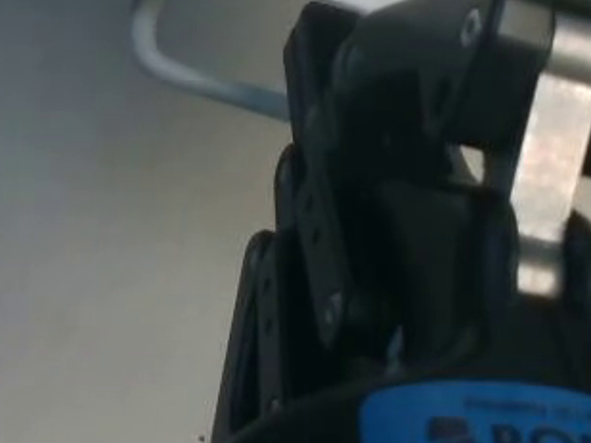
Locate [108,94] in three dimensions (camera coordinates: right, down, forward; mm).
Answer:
(-86, -58, 527)

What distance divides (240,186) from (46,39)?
0.112 meters

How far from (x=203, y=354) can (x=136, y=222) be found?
0.237 ft

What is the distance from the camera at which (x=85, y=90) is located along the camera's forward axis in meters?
0.524

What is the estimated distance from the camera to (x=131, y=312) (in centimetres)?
54.5

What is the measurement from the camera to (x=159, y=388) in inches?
21.80

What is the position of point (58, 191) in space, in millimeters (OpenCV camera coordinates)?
(-109, -14, 528)

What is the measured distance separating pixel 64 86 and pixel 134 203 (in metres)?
0.063

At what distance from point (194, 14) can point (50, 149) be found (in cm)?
9.1

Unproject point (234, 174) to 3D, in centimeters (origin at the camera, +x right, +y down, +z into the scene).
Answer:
(-2.9, -2.2, 54.6)

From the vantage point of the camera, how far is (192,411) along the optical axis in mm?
559

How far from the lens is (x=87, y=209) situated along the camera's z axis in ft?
1.748

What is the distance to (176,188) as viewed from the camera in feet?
1.775

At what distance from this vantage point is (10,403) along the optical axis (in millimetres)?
538

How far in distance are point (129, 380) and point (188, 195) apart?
9.3 centimetres

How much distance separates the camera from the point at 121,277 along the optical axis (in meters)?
0.541

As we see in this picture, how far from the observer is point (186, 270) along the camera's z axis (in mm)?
548
